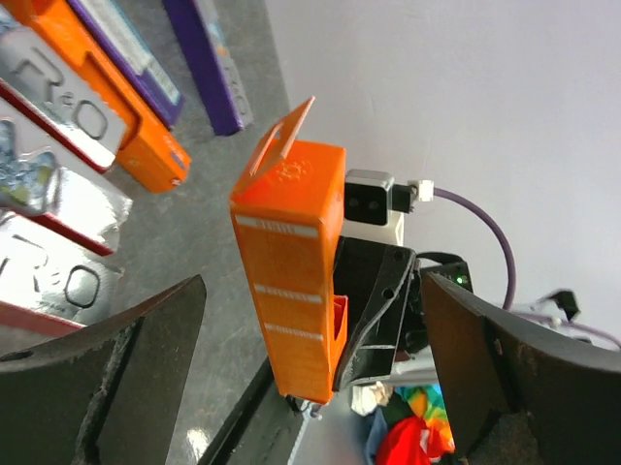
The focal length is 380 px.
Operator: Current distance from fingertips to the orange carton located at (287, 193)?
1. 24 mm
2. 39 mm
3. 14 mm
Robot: 2
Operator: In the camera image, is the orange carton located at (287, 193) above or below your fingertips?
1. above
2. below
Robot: 1
